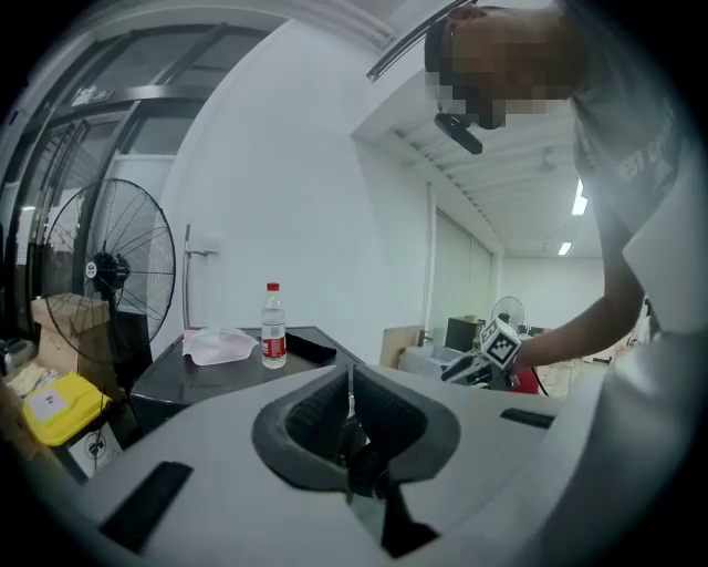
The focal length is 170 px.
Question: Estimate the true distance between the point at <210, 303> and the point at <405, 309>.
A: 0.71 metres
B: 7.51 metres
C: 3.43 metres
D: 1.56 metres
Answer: D: 1.56 metres

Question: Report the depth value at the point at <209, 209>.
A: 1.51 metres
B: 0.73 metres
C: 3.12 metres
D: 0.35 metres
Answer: B: 0.73 metres

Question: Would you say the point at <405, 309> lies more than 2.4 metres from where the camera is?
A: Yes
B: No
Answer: B: No

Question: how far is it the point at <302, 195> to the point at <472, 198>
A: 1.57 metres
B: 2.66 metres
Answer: B: 2.66 metres

